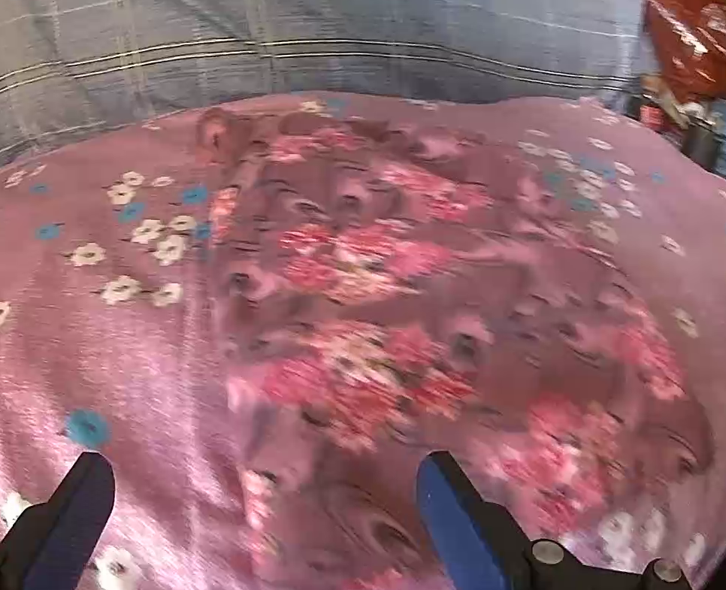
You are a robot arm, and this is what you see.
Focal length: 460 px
Depth comparison of the garment at (409,321) and the point at (547,171): the farther is the point at (547,171).
The point at (370,408) appears at a camera distance of 15.7 centimetres.
Of the point at (156,299) and the point at (382,342), the more remote from the camera is the point at (156,299).
The point at (382,342) lies at a distance from the garment at (409,321) of about 1.5 centimetres.
Comparing how far the point at (105,356) and the point at (242,539) are from the camera, the farther is the point at (105,356).
The distance between the lens and the point at (204,425) is 18.4 centimetres.
As the crow flies, the point at (105,356) to the point at (370,408) is 13.6 centimetres.
